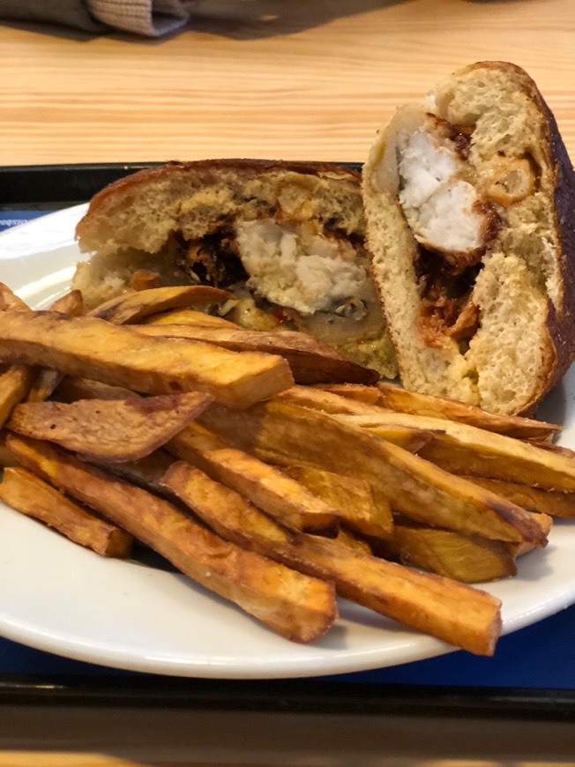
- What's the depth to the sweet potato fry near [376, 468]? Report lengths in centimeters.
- 26.5 cm
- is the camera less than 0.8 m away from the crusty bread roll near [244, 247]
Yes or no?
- Yes
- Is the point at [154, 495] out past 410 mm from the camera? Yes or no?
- No
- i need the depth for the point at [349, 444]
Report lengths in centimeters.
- 26.6 cm
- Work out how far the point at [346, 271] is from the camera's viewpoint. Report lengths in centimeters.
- 37.1 cm
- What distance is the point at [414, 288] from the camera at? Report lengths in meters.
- 0.349 m
